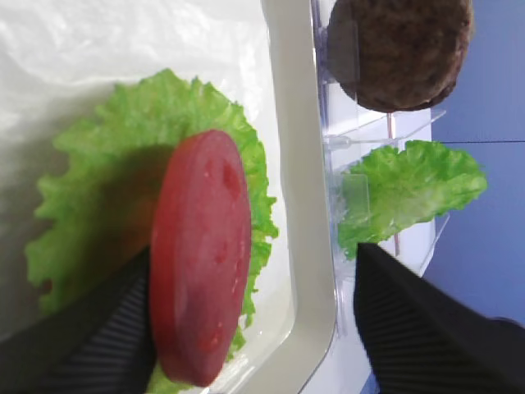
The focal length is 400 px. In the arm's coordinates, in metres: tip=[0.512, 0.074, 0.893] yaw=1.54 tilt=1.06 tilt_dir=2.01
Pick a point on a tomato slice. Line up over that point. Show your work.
Tomato slice: pixel (201, 242)
Where the gripper would land: (223, 266)
Error right in the picture ≈ -0.016 m
Error up in the picture ≈ 0.010 m
Picture right, in the arm's axes = (cos(yaw), sin(yaw)) = (cos(1.54), sin(1.54)) = (0.031, 1.000)
Picture up, in the arm's axes = (-sin(yaw), cos(yaw)) = (-1.000, 0.031)
Move = error right * picture right + error up * picture up = -0.016 * (0.031, 1.000) + 0.010 * (-1.000, 0.031) = (-0.010, -0.016) m
New position = tip + move = (0.512, 0.074) + (-0.010, -0.016) = (0.502, 0.058) m
Distance to move = sqrt((-0.010)^2 + (-0.016)^2) = 0.019 m
Lined up before the move (within 0.02 m)? 0.019 < 0.02, so yes
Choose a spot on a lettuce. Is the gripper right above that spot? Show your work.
Lettuce: pixel (420, 182)
Where the gripper would land: (223, 266)
Error right in the picture ≈ 0.206 m
Error up in the picture ≈ 0.030 m
Picture right, in the arm's axes = (cos(yaw), sin(yaw)) = (cos(1.54), sin(1.54)) = (0.031, 1.000)
Picture up, in the arm's axes = (-sin(yaw), cos(yaw)) = (-1.000, 0.031)
Move = error right * picture right + error up * picture up = 0.206 * (0.031, 1.000) + 0.030 * (-1.000, 0.031) = (-0.024, 0.207) m
New position = tip + move = (0.512, 0.074) + (-0.024, 0.207) = (0.488, 0.281) m
Distance to move = sqrt((-0.024)^2 + 0.207^2) = 0.208 m
Lined up (within 0.02 m)? 0.208 >= 0.02, so no
